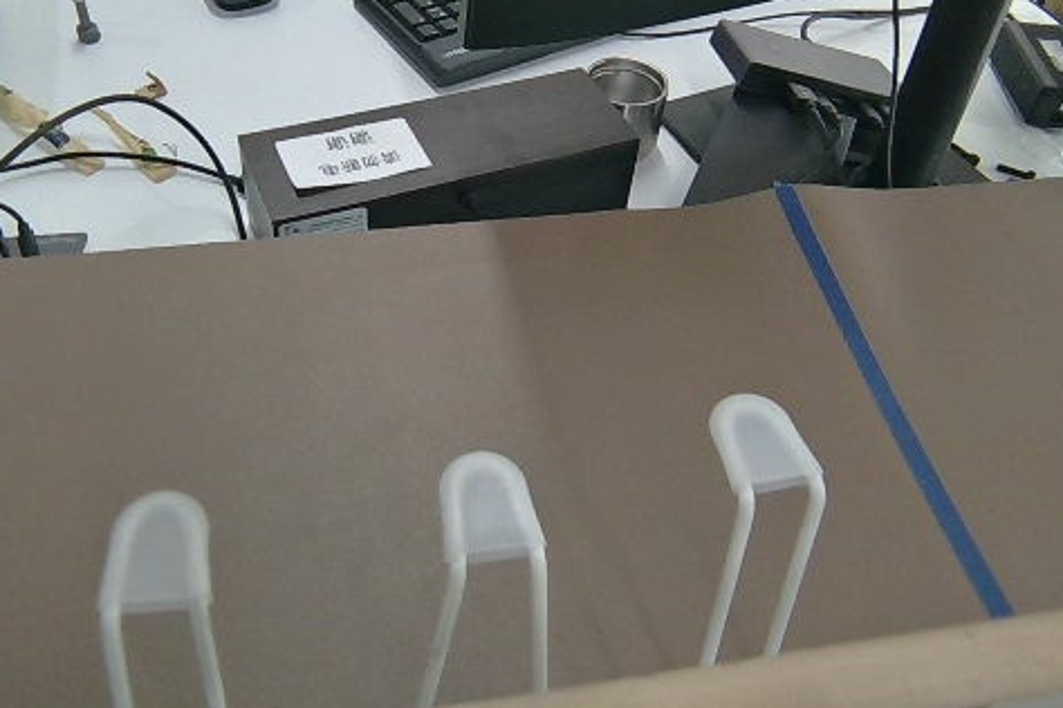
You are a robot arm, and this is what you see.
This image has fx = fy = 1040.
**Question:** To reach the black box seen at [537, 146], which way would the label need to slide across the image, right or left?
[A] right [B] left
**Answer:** A

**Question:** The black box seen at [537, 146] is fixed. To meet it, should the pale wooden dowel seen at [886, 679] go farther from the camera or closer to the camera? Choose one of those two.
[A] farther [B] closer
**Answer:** A

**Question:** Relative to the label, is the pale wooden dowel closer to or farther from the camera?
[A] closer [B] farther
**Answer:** A

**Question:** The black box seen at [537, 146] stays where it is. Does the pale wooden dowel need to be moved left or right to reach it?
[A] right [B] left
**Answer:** B

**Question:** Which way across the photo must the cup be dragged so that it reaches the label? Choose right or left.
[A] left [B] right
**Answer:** A

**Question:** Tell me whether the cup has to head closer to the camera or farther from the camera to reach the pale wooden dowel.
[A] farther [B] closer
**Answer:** B

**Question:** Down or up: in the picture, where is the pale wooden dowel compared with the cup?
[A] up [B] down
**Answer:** B

